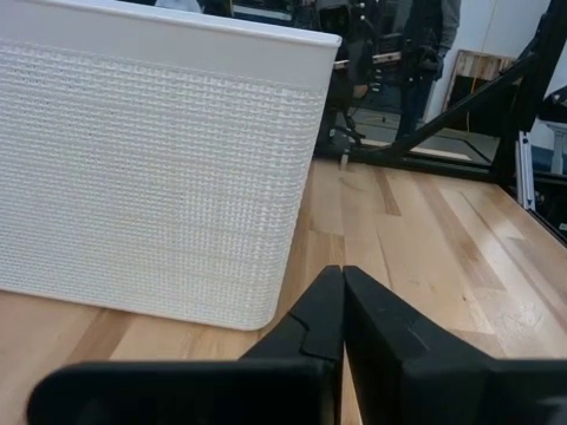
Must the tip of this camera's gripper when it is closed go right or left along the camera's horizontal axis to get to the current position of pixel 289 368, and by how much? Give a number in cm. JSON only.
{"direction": "left", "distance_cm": 1.7}

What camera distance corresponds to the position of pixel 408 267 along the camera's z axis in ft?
1.360

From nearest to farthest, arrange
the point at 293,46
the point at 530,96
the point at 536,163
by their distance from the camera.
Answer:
the point at 293,46 < the point at 530,96 < the point at 536,163

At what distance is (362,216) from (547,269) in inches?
9.34

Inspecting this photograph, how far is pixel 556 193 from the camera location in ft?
2.334

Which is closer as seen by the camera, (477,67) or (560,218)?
(560,218)

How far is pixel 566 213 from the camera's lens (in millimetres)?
686

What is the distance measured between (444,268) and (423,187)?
0.268m

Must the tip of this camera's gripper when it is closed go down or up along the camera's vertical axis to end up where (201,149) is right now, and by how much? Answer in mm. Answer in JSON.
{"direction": "up", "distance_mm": 60}

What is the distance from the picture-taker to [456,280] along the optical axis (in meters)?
0.402

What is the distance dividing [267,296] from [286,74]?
0.167 m

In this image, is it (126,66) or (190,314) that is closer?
(126,66)

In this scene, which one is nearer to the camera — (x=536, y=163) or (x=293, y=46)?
(x=293, y=46)

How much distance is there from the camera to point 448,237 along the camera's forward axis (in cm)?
49.2

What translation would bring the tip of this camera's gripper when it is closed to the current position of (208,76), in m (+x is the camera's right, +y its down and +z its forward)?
(-0.061, -0.099, 0.116)

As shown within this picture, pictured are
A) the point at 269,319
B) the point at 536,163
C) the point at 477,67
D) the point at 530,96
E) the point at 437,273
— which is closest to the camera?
the point at 269,319

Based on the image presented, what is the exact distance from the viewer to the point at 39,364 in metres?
0.265

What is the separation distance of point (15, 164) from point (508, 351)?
15.80 inches

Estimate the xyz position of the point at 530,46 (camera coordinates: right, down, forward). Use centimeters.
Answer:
(42.4, -28.5, 62.3)

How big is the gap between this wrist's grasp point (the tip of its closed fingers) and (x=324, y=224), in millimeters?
379

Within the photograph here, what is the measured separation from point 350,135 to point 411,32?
23.6 cm

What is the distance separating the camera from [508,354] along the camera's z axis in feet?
1.006

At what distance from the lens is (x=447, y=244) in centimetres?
47.1

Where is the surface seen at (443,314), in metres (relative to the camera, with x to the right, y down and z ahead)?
(0.150, 0.096, 0.347)

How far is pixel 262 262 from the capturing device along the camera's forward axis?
0.286 metres

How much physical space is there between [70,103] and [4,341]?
0.575 feet

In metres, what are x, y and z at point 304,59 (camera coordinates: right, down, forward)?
(0.012, -0.086, 0.215)
